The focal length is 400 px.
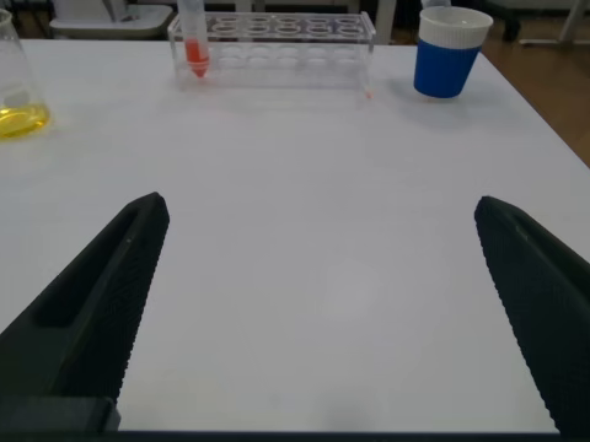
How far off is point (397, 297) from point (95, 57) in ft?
1.84

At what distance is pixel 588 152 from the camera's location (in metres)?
1.75

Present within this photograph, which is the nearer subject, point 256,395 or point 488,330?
point 256,395

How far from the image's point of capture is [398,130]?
43.9 centimetres

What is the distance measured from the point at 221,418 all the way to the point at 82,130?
35.2 cm

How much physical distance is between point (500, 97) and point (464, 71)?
0.257ft

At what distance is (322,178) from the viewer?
374 mm

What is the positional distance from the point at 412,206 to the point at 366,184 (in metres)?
0.05

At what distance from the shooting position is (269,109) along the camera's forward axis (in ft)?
1.54

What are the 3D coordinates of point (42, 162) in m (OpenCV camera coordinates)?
(-0.247, -0.057, 0.386)

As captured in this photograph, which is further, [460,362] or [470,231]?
[470,231]

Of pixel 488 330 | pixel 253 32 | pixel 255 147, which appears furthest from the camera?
pixel 253 32

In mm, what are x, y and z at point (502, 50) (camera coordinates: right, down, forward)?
(1371, -1126, 2641)

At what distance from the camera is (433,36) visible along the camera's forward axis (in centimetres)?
44.0

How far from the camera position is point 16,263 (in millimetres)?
292

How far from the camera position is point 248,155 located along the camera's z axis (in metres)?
0.40

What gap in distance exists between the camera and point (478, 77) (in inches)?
21.44

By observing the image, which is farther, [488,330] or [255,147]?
[255,147]

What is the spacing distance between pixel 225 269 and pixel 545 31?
11.783 feet

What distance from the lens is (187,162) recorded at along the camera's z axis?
1.276ft

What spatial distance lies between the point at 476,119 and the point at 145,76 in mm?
423

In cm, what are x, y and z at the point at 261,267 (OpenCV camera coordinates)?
(-2.5, 3.4, 29.4)

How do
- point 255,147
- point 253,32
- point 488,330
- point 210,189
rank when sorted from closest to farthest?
point 488,330 → point 210,189 → point 255,147 → point 253,32
